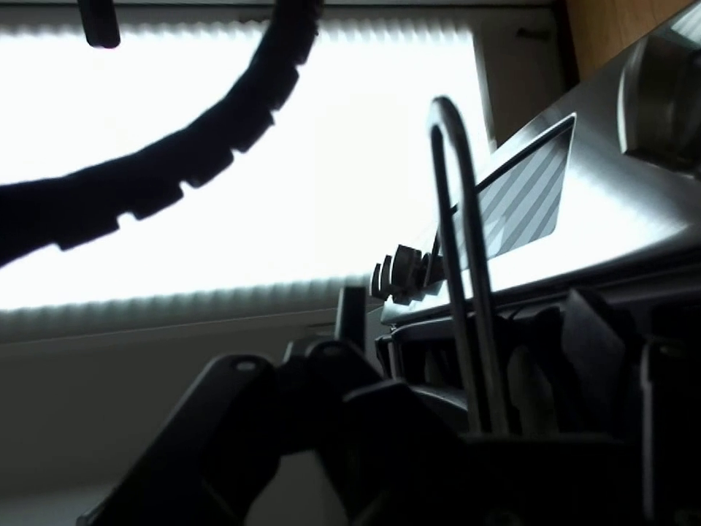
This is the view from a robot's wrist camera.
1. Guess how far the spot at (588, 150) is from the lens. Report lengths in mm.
323 mm
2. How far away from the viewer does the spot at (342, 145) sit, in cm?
180.7 cm
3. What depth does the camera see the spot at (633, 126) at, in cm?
22.0 cm
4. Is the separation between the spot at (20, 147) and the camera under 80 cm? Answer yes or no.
no
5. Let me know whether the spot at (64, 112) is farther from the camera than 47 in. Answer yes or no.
yes
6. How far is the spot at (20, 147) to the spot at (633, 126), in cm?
176.7 cm
